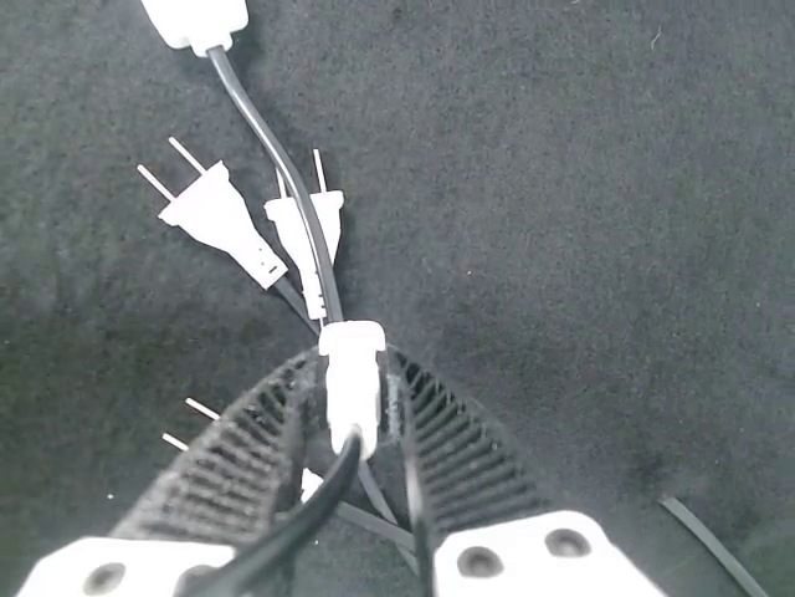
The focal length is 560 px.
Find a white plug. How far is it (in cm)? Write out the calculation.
Location: (353, 389)
Endpoints: (327, 390), (379, 390)
Apparent size = 379 − 327 = 52 px
Physical size ≈ 1.1 cm
Depth = focal length × physical size / apparent size = 560 × 1.1 / 52 = 11.8 cm
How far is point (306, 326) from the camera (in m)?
0.182
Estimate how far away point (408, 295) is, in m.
0.187
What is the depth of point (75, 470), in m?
0.173
